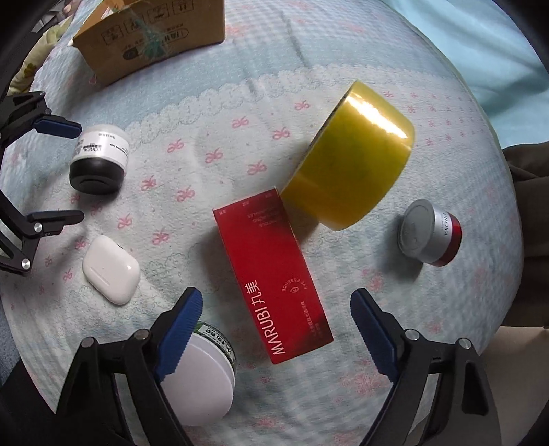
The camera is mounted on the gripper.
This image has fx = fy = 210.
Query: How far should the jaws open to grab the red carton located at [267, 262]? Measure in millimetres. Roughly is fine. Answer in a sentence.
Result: The true width of the red carton located at [267, 262] is 39 millimeters.
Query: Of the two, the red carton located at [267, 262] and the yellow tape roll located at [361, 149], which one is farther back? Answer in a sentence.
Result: From the camera's viewpoint, the farther of the red carton located at [267, 262] and the yellow tape roll located at [361, 149] is the red carton.
